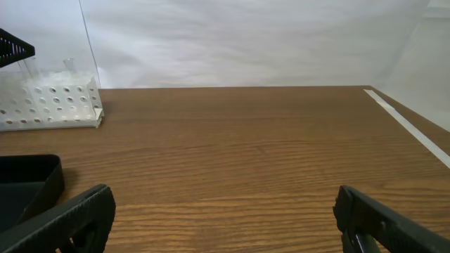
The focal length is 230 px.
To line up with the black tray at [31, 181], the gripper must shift left.
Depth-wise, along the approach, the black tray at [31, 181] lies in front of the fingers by 16.6 centimeters.
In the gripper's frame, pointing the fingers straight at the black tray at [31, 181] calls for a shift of 27.0 centimeters to the left and 14.2 centimeters down.
